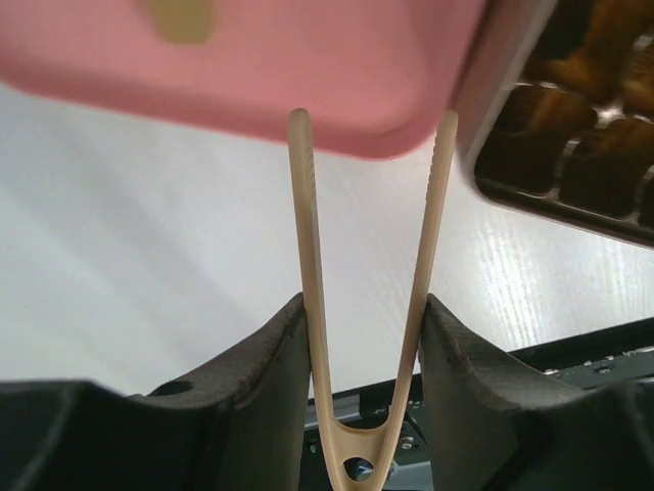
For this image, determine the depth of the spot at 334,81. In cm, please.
About 21.0 centimeters
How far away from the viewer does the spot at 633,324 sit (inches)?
About 12.3 inches
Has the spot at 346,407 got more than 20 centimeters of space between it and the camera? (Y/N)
Y
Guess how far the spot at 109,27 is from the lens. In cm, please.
About 20.4 centimeters
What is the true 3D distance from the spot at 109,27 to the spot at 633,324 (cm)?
About 38.2 centimeters
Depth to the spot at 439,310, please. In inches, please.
About 4.6 inches
